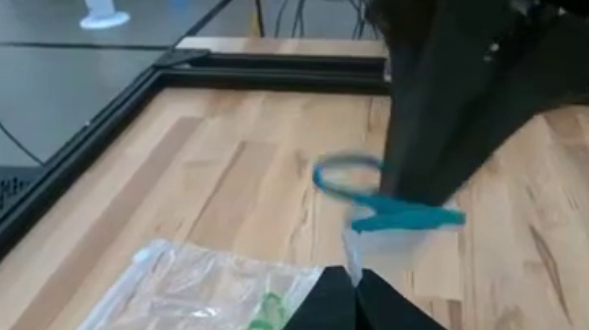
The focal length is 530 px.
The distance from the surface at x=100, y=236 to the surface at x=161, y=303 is 10.5 centimeters.
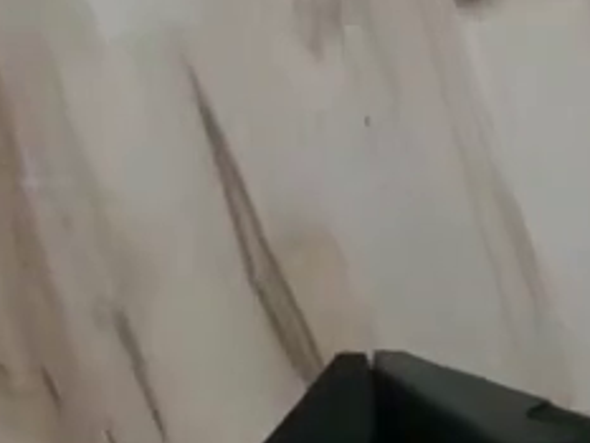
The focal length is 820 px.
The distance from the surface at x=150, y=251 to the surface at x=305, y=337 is 4.5 centimeters.
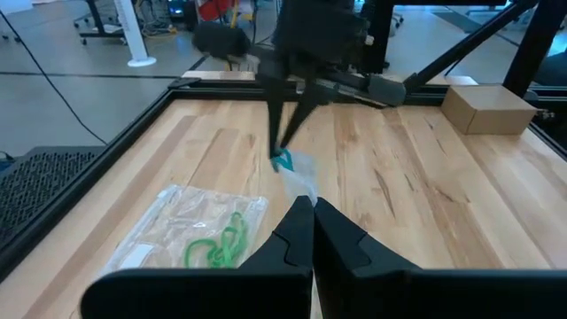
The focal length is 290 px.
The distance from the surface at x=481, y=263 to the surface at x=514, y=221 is 9.3 centimeters.
